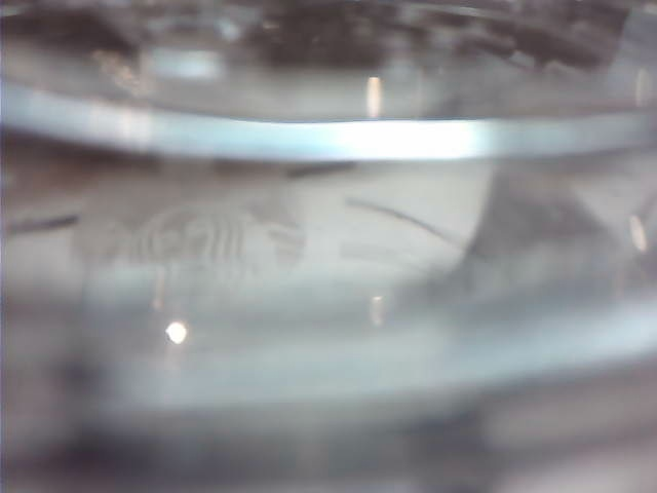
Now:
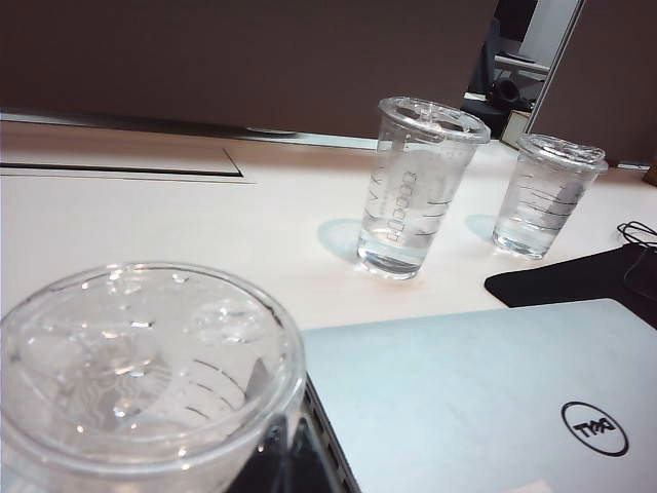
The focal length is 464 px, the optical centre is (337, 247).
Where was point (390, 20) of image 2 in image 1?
out of view
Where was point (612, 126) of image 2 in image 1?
out of view
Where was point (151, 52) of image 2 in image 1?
out of view
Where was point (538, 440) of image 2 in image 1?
out of view
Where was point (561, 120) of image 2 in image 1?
out of view
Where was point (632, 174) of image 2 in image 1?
out of view
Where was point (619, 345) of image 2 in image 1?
out of view
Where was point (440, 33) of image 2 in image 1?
out of view
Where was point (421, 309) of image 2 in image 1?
out of view
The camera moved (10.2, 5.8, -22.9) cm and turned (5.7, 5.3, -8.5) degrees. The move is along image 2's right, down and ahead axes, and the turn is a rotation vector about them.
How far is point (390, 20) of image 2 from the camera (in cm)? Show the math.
Match in image 1: out of view, so can't triangulate
Depth by eye ~ 66.6 cm
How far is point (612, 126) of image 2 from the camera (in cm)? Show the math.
Match in image 1: out of view, so can't triangulate
Depth by eye ~ 100.3 cm
